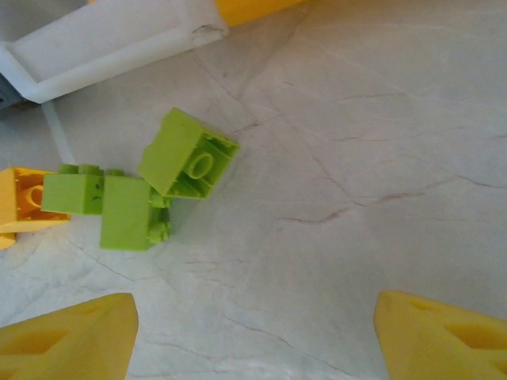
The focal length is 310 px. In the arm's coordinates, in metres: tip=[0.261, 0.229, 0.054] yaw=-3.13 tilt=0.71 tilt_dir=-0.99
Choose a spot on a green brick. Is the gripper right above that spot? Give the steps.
Green brick: pixel (187, 158)
Spot straight below the gripper: (295, 285)
Offset right in the image ≈ -0.032 m
Offset up in the image ≈ 0.051 m
Image right, in the arm's axes = (cos(yaw), sin(yaw)) = (cos(-3.13), sin(-3.13)) = (-1.000, -0.012)
Image up, in the arm's axes = (-sin(yaw), cos(yaw)) = (0.012, -1.000)
Move = offset right · image right + offset up · image up = -0.032 · (-1.000, -0.012) + 0.051 · (0.012, -1.000) = (0.033, -0.051) m
Goal = tip + move = (0.261, 0.229) + (0.033, -0.051) = (0.294, 0.178) m
Length of the move = √(0.033² + (-0.051)²) = 0.061 m
Lined up (within 0.02 m)? 0.061 ≥ 0.02, so no
